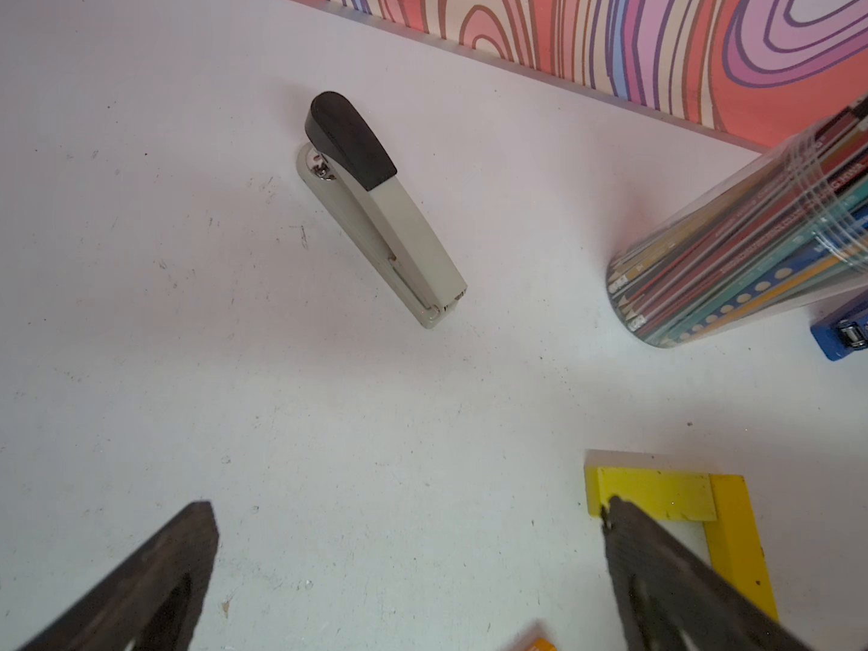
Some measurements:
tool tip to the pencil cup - 24.4 centimeters
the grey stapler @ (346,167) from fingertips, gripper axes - Left by 3.6 centimeters / up by 4.3 centimeters / forward by 18.6 centimeters
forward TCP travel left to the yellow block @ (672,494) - 11.7 centimeters
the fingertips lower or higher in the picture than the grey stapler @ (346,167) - Lower
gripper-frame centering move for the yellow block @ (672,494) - Right by 17.1 centimeters / down by 13.7 centimeters
